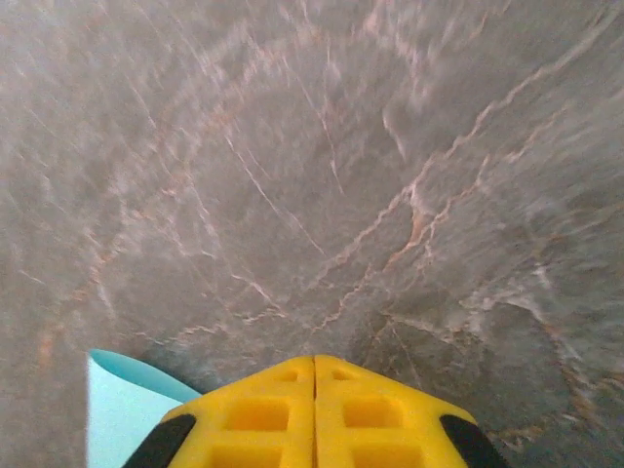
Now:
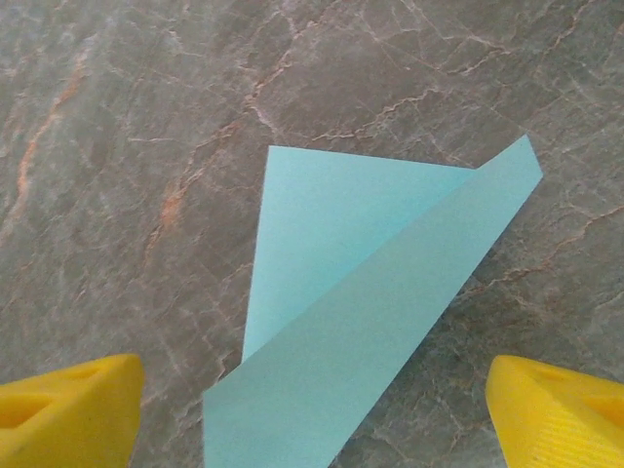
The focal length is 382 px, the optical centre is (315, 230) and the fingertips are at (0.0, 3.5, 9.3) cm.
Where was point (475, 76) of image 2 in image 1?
[254, 329]
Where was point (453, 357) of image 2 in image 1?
out of view
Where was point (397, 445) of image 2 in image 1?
out of view
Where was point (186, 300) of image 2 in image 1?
[54, 437]
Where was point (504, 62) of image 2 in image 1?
[278, 325]
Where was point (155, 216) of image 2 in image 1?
[35, 351]
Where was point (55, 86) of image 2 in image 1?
out of view
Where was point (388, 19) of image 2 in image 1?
[192, 235]
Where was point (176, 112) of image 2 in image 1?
[48, 259]
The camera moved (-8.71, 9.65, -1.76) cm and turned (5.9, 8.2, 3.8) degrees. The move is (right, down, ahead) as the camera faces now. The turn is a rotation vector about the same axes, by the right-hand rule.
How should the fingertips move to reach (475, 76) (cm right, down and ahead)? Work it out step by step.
Match in image 1: (254, 329)
Lens distortion: small
Corrected for the turn = (254, 329) rotated by (-5.9, -8.2, -3.8) degrees = (202, 383)
Shift in y = 383 - 76 = 307 px
Pixels from centre = 383 - 230 = 153 px
Depth = (focal length * move down - pixels from centre * move ahead) / shift = (382 * 9.65 - 153 * (-1.76)) / 307 = (3686.3 - (-269.28)) / 307 = 3955.58 / 307 = 12.9 cm
Right of the camera = (x - centre x) * depth / focal length = (475 - 315) * 12.9 / 382 = 5.4 cm
Down from the camera = (y - centre y) * depth / focal length = (76 - 230) * 12.9 / 382 = -5.2 cm
From the fingertips = (right, down, depth) - fingertips = (5.4, -5.2, 12.9) - (0.0, 3.5, 9.3) = (5.4, -8.7, 3.6) cm
Would the fingertips close on that exact spot? no
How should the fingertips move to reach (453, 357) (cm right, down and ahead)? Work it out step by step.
Match in image 1: out of view, so can't triangulate
Estimated depth: about 12.8 cm
Right of the camera = (x - centre x) * depth / focal length = (453 - 315) * 12.8 / 382 = 4.6 cm
Down from the camera = (y - centre y) * depth / focal length = (357 - 230) * 12.8 / 382 = 4.3 cm
From the fingertips = (right, down, depth) - fingertips = (4.6, 4.3, 12.8) - (0.0, 3.5, 9.3) = (4.6, 0.8, 3.5) cm
Would the fingertips close on that exact spot? no
